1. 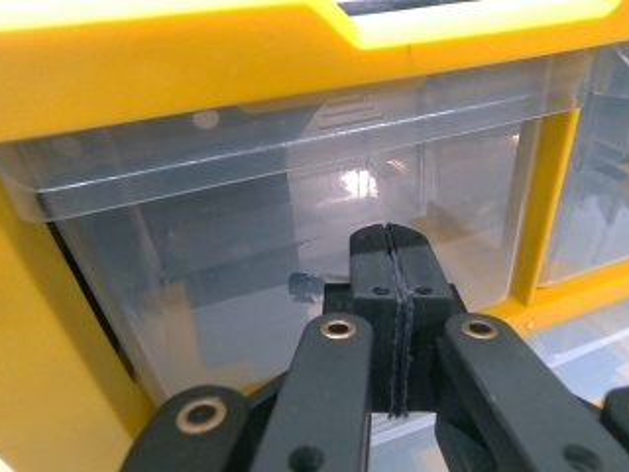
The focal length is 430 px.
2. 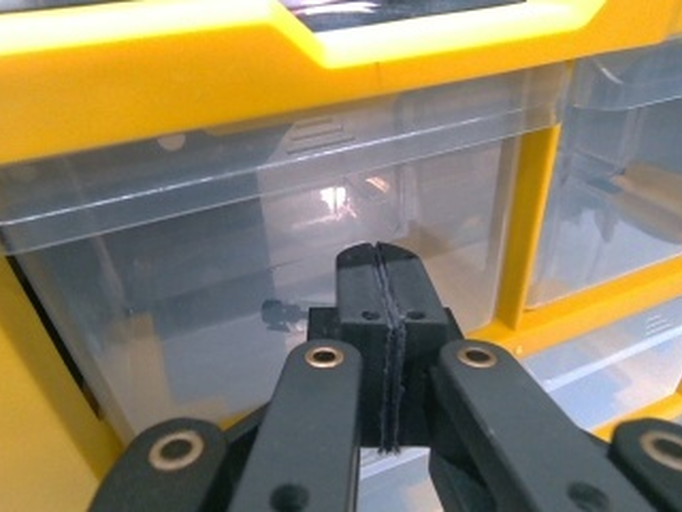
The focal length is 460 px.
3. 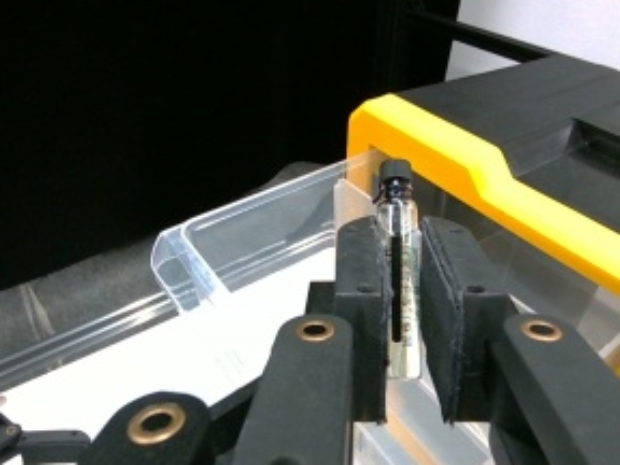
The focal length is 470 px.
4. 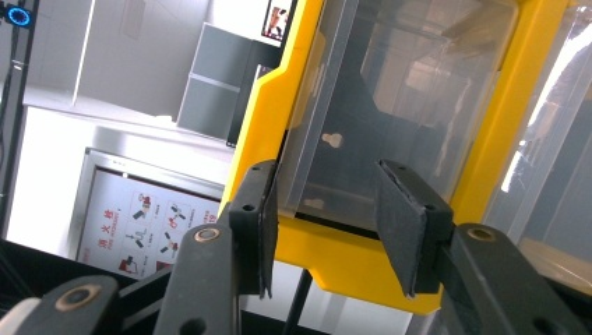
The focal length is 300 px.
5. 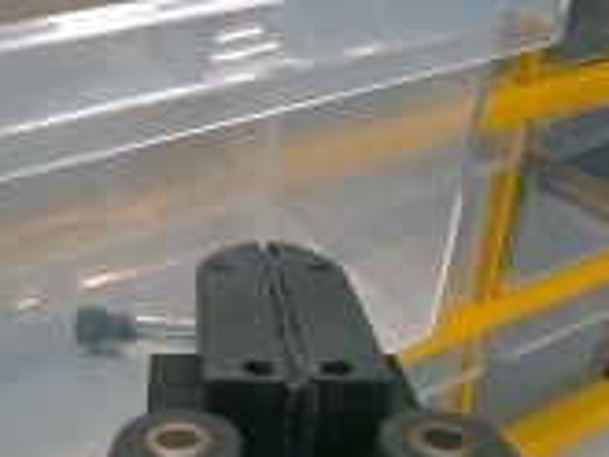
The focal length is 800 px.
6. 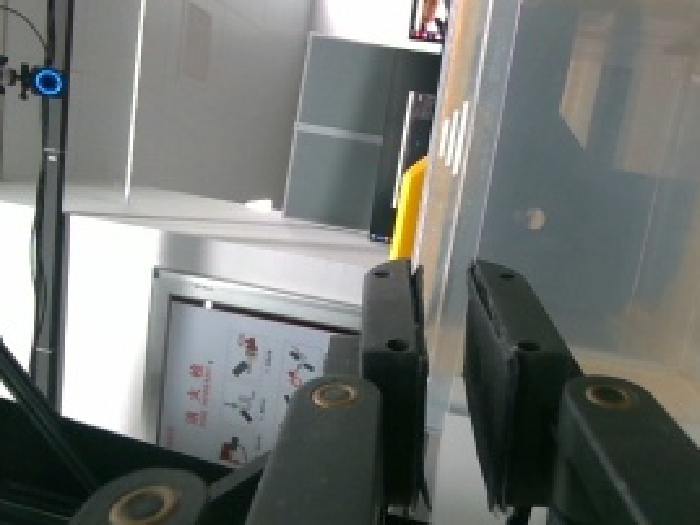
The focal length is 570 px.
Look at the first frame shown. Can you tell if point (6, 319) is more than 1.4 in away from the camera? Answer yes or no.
Yes.
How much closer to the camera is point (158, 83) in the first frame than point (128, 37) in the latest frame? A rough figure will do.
84 in.
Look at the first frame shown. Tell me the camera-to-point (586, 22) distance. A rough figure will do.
3 in.
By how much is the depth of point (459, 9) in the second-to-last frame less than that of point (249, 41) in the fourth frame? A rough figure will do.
65 in.
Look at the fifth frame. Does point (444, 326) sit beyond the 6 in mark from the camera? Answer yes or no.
Yes.
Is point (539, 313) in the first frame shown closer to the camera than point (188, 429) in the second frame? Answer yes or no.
No.
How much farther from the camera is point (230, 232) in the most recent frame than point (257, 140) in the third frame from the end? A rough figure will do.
57 in.
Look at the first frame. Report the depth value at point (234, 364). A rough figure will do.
5 in.
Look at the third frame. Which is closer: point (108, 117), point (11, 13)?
Point (11, 13).
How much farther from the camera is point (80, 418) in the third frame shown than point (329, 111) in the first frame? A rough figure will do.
14 in.
